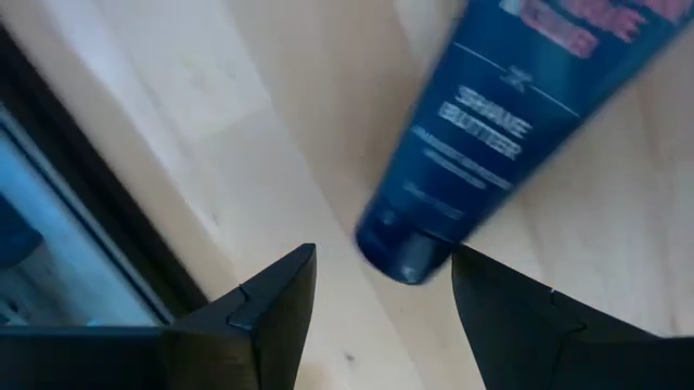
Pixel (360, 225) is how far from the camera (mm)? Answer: 102 millimeters
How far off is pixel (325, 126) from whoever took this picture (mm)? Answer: 111 millimeters
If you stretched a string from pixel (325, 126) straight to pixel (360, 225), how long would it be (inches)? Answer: 1.3 inches
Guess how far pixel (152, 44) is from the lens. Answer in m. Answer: 0.117 meters
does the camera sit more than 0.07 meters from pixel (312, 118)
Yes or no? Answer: Yes
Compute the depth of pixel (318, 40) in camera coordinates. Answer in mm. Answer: 99 millimeters
